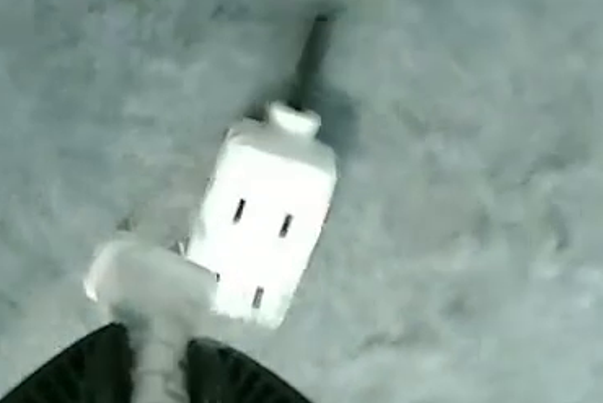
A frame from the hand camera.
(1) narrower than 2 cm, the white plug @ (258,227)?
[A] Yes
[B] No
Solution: [B] No
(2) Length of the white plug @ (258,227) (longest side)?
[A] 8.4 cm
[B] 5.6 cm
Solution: [B] 5.6 cm
